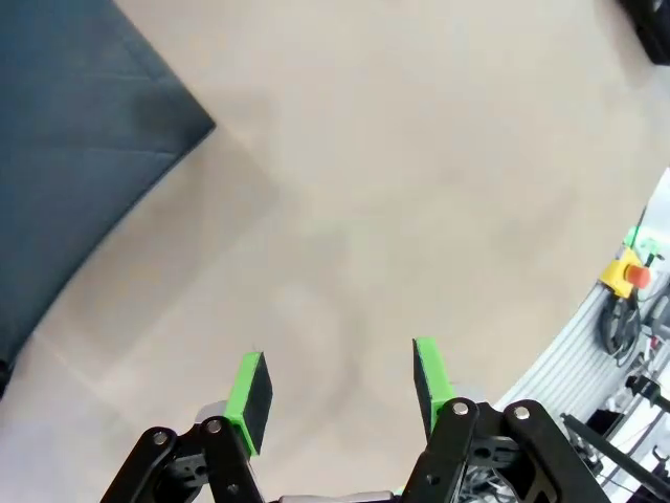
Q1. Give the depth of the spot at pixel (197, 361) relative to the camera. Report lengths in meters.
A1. Looks like 0.279 m.

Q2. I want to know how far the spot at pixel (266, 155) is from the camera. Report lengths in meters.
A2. Somewhere near 0.257 m.

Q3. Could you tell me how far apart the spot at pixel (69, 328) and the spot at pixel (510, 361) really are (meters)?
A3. Just about 0.425 m.

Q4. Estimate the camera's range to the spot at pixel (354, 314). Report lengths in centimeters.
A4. I'd estimate 30.7 cm.

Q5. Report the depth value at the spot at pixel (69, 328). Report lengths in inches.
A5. Close to 9.6 in.

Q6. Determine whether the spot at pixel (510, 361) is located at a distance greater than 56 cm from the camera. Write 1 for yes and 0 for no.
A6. 0

